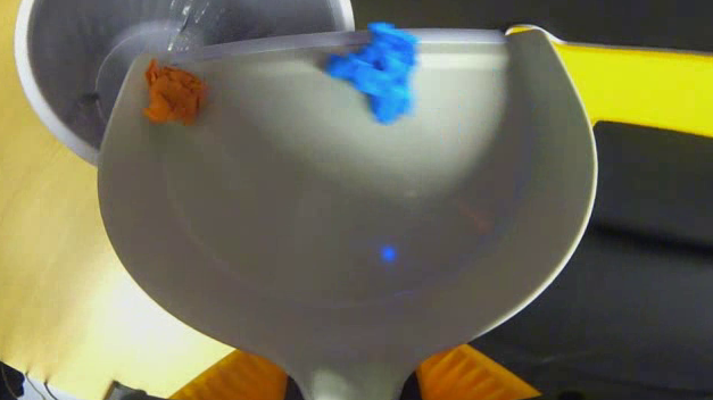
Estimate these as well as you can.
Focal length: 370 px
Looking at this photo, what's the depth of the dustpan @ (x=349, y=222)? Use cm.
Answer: Somewhere near 16.3 centimetres.
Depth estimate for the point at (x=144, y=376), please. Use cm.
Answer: 37.7 centimetres.
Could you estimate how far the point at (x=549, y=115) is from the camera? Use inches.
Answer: I'd say 5.7 inches.
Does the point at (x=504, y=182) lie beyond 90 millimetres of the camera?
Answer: yep
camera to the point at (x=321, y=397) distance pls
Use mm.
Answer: Its depth is about 97 millimetres.
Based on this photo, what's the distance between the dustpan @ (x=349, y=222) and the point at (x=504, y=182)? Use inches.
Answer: The distance is about 2.9 inches.
